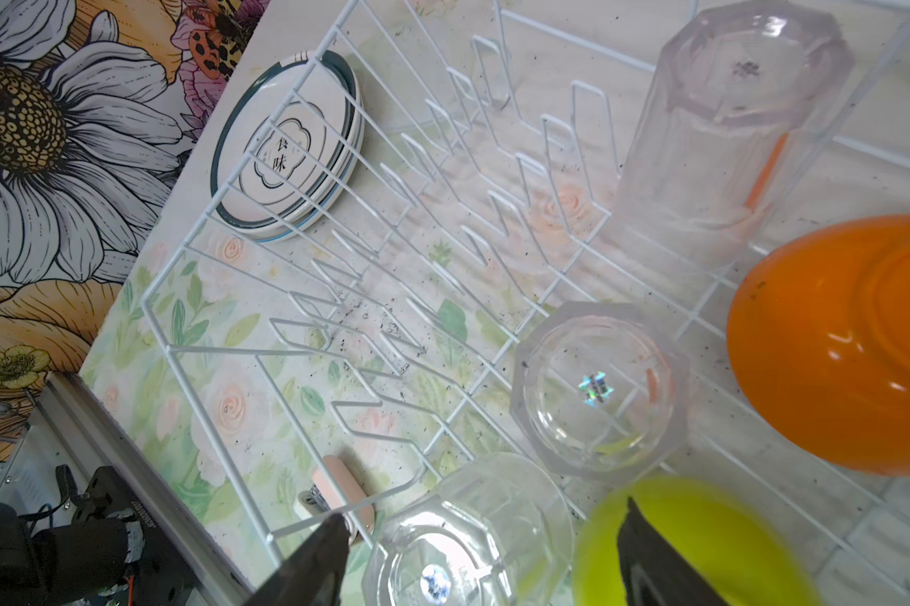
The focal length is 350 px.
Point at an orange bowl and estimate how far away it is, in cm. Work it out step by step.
Location: (860, 330)
Opposite edges: (861, 220), (861, 470)
Apparent size = 470 - 220 = 250 px
Real size ≈ 10.6 cm
Distance from the camera = focal length * real size / apparent size = 350 * 10.6 / 250 = 14.8 cm
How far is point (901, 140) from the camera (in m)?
0.211
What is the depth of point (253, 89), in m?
0.397
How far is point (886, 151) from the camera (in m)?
0.212
